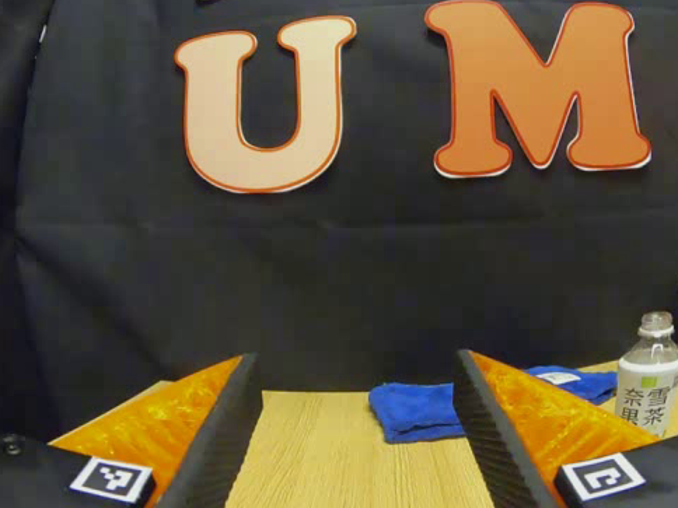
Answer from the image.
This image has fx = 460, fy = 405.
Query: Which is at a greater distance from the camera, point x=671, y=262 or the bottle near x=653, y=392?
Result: point x=671, y=262
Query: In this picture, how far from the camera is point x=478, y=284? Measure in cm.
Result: 68.4
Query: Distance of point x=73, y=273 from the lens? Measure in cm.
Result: 69.3
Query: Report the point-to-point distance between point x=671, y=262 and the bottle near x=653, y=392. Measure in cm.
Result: 45.0
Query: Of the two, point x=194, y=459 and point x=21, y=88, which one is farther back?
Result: point x=21, y=88
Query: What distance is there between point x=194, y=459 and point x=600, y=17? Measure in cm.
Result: 82.9
